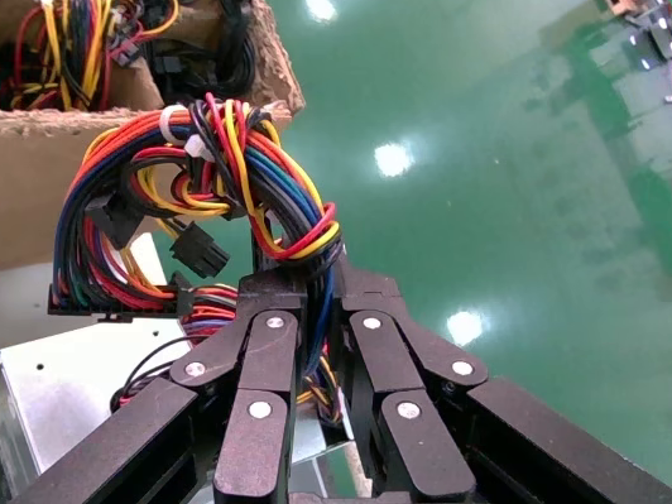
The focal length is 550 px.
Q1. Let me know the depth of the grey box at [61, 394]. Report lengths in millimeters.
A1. Looks like 229 mm.

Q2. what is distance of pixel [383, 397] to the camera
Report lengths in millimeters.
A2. Pixel [383, 397] sits about 97 mm away.

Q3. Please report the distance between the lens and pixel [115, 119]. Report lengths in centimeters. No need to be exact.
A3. Approximately 28 cm.

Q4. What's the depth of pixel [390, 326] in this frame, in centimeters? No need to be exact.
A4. The depth is 12 cm.

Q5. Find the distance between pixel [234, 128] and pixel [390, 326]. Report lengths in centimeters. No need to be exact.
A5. Roughly 6 cm in a straight line.

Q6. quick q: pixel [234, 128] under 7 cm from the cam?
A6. No.

